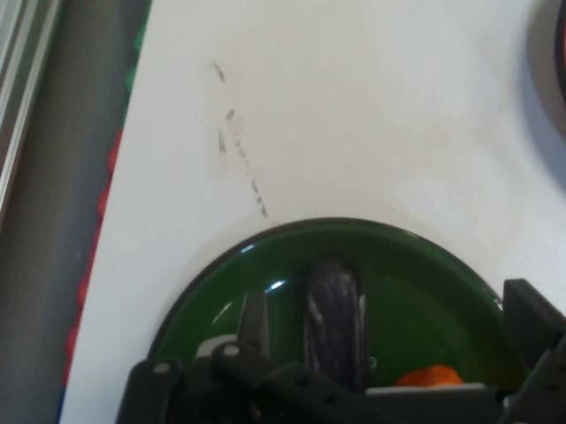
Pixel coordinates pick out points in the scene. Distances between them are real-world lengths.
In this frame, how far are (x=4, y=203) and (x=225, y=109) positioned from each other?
230 millimetres

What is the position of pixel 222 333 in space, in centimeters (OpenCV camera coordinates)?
(-3.7, 7.5, 32.8)

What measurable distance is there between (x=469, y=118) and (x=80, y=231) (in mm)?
432

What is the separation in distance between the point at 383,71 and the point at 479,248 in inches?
5.26

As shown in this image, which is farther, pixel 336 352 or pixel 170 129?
pixel 170 129

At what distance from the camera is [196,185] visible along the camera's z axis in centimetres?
36.0

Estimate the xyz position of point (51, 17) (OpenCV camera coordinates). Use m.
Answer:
(-0.216, -0.182, 0.504)

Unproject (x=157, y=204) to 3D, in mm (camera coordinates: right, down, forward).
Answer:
(-85, -5, 360)

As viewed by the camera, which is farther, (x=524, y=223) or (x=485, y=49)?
(x=485, y=49)

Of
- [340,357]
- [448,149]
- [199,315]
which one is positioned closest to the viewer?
[340,357]

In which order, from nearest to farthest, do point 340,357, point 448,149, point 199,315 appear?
point 340,357 → point 199,315 → point 448,149

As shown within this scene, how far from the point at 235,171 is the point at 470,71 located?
6.66 inches

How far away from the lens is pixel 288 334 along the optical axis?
1.071 feet

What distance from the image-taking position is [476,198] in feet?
1.103

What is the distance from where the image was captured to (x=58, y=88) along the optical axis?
537 mm

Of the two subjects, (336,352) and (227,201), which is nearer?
(336,352)

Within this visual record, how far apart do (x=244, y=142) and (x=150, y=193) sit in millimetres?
72

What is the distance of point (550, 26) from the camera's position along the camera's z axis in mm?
358

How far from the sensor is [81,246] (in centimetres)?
60.1

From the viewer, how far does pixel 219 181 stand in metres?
0.359

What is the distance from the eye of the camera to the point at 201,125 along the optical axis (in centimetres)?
37.1

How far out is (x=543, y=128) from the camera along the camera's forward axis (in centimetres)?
34.2

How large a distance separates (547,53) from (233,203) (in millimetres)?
229
